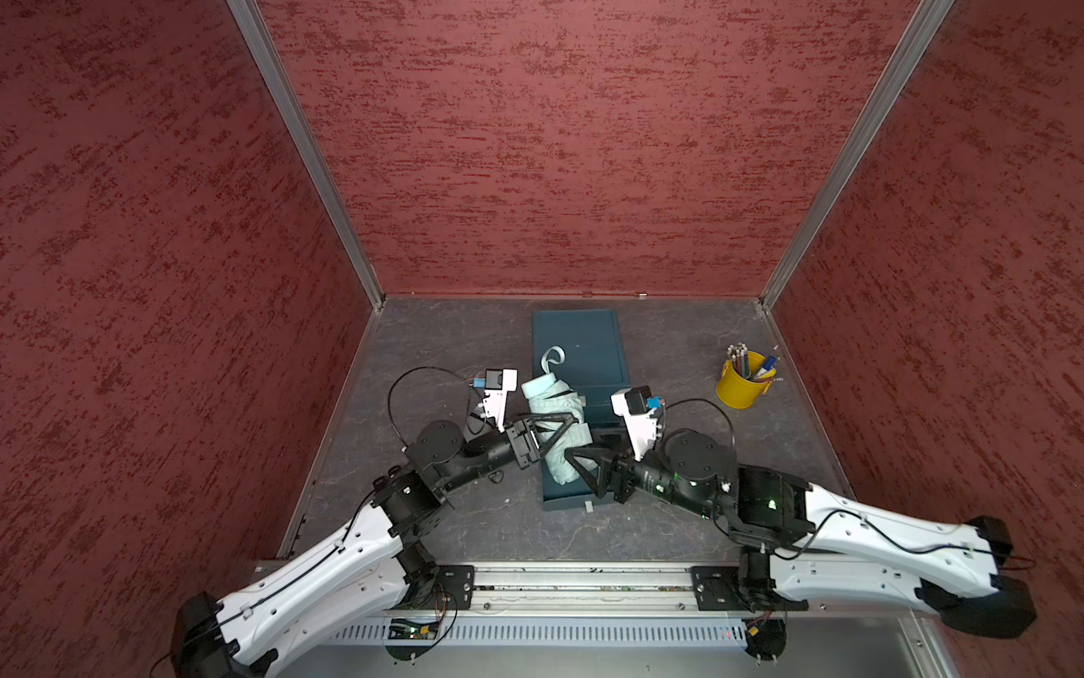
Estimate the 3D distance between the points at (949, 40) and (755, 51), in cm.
31.1
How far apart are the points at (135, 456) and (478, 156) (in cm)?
78.6
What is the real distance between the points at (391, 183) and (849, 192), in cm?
107.1
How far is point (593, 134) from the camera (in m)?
0.886
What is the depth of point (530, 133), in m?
0.882
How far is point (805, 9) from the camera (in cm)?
72.1
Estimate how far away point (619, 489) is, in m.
0.531
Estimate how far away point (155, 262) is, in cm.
57.5
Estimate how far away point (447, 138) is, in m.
0.894
